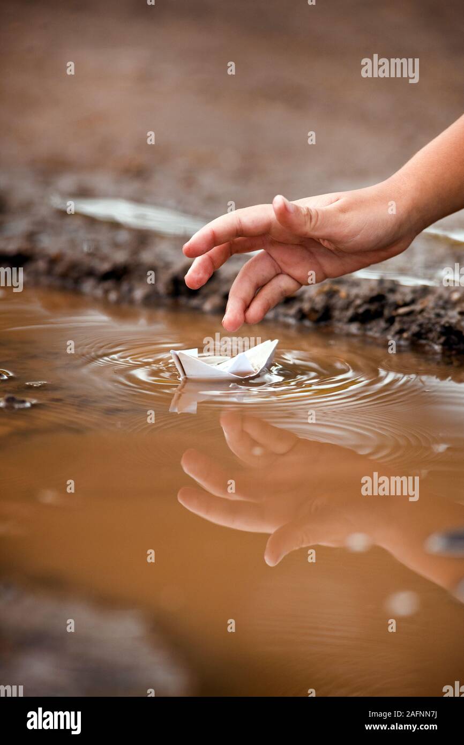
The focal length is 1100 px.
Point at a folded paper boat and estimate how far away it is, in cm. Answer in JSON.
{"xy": [224, 364], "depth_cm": 76.0}
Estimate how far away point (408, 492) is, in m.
0.599
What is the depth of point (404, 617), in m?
0.506
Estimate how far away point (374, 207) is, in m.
0.696
